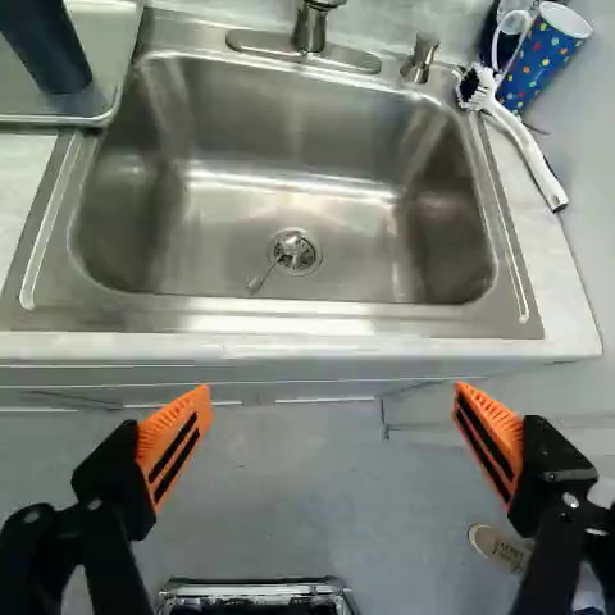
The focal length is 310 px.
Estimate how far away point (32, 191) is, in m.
0.345
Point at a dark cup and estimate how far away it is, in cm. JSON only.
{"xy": [40, 45], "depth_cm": 33.2}
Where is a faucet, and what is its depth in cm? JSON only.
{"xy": [311, 26], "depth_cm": 45.2}
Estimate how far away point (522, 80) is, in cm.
49.5
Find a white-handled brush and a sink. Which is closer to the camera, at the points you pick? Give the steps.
White-handled brush: pixel (528, 155), depth ≈ 50.5 cm
Sink: pixel (292, 165), depth ≈ 63.9 cm
Comparison: 50.5 < 63.9
Closer: white-handled brush
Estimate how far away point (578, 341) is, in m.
0.422
